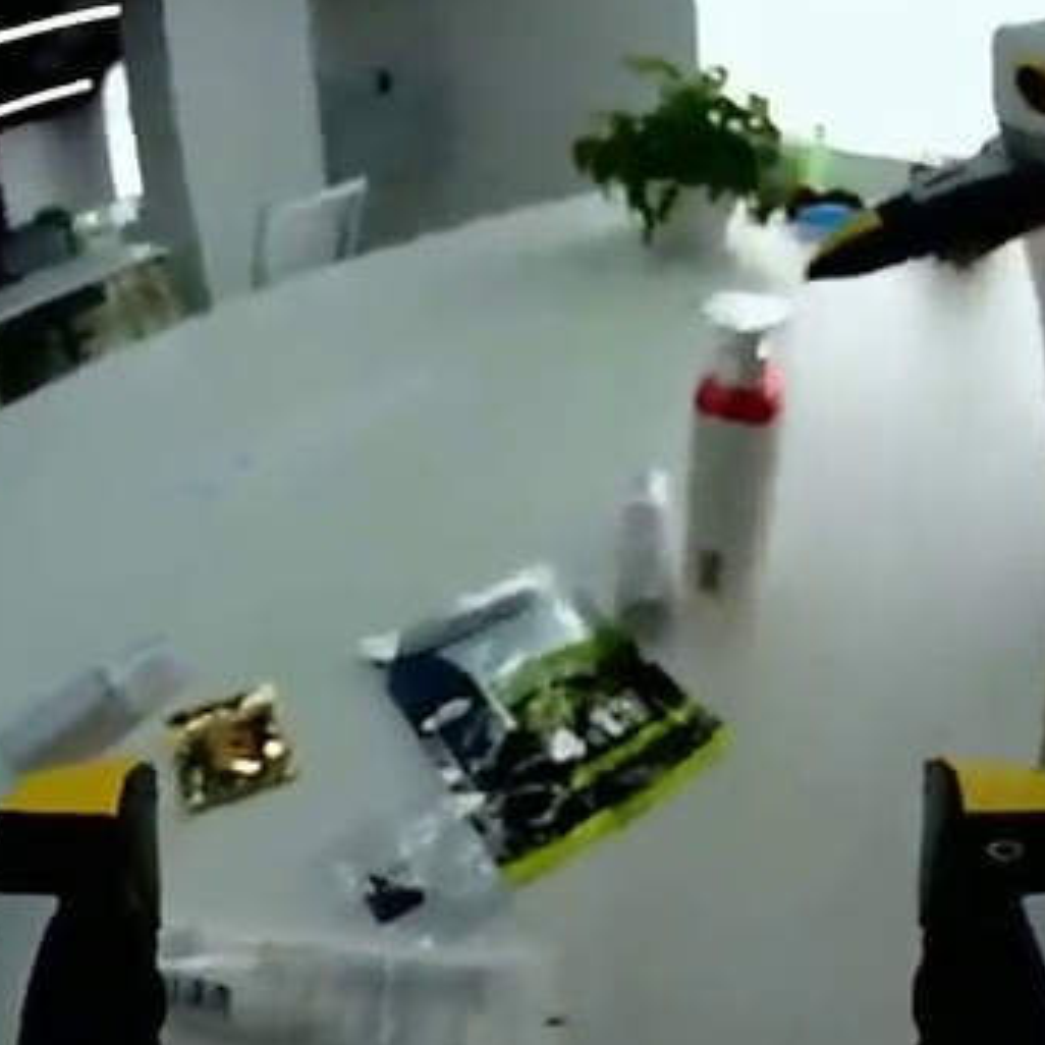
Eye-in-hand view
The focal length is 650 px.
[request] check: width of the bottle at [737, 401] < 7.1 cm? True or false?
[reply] True.
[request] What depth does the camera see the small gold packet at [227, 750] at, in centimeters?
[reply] 27.8
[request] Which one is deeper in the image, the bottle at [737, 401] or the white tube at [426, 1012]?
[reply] bottle
